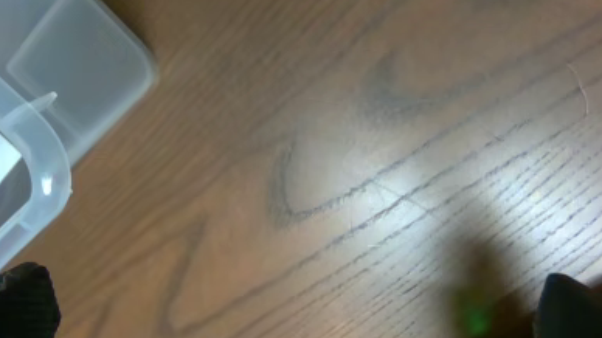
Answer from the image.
What's the distance to the spot at (301, 95) from the camera position?
28 cm

Which is at a greater distance from the camera, the spot at (87, 233) or the spot at (197, 73)?
the spot at (87, 233)

How far is the spot at (298, 185) from me, looking through this camera?
31 cm

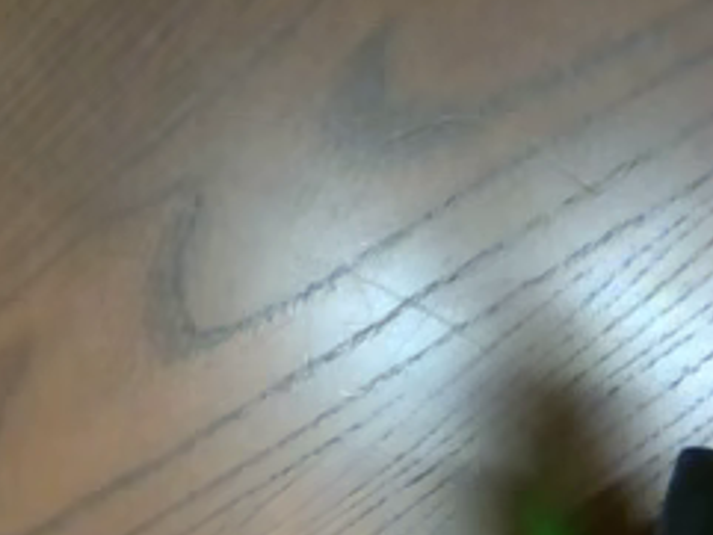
What's the distance to the spot at (105, 66) from the camera position?
27 cm

How far is the spot at (211, 308) from me, looking through this camera?
31 cm

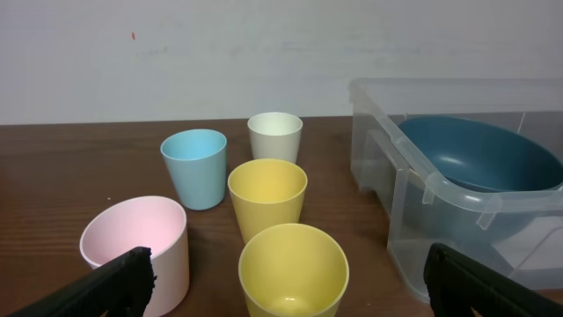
What's the distance to the spot at (455, 18) from the camera position?
53 cm

How far is the spot at (139, 114) from me, looking through this camera?
58 cm

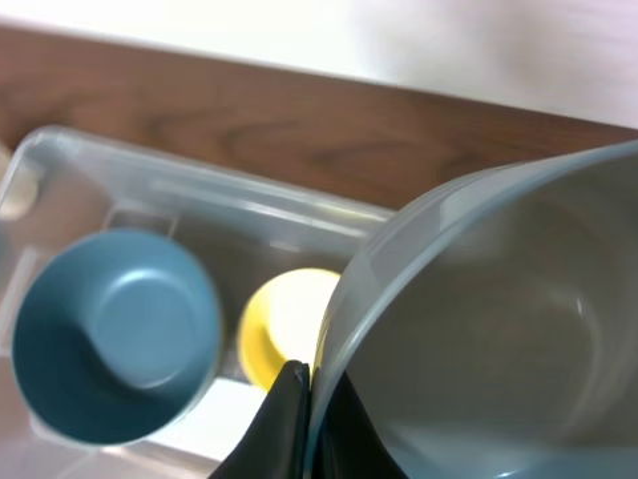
What's the distance to the spot at (56, 418) from the camera position?
34 cm

How far is the spot at (267, 308) from me, looking through this camera?
40 cm

